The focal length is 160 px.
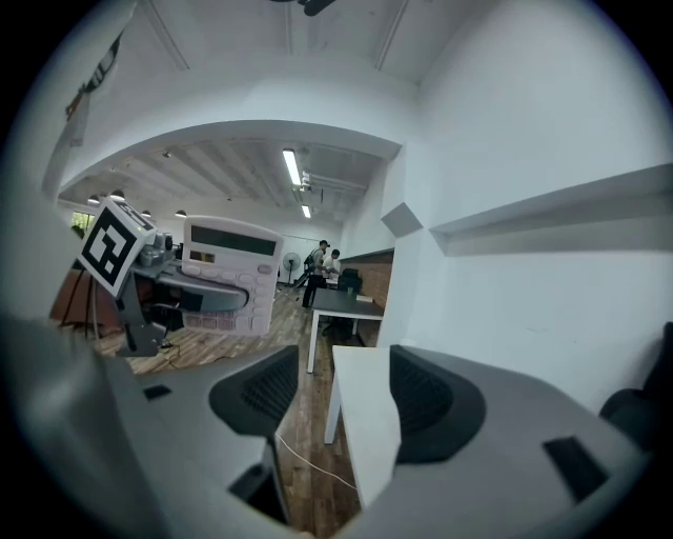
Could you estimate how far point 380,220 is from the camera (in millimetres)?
2036

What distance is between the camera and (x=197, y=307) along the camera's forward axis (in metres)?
0.127

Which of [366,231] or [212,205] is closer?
[366,231]

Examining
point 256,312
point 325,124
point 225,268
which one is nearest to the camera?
point 225,268

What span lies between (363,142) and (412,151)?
0.395 m

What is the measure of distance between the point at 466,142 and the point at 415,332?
113.7cm

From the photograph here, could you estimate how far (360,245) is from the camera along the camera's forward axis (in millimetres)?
2961

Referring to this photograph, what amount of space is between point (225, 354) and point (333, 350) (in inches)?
64.26

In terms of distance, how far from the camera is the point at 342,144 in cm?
111.2

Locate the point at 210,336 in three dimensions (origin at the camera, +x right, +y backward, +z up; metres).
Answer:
(-1.828, -1.717, -0.966)

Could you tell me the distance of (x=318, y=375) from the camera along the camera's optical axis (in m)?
1.505

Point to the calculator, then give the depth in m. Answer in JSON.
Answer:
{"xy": [227, 279], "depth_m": 0.154}

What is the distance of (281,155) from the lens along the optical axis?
2833 mm

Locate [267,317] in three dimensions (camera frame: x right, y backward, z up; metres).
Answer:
(-0.097, -0.189, -0.066)

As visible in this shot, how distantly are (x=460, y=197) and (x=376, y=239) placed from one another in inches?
56.03

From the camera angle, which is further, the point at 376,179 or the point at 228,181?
the point at 228,181

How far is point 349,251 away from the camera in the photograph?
12.903ft

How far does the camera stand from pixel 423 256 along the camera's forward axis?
2.990 feet
